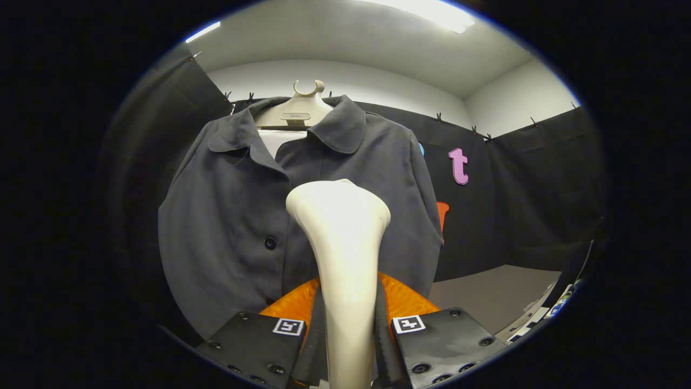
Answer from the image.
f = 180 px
1. Can you see a dark grey buttoned jacket? Yes or no?
yes
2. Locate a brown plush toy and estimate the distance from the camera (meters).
not visible
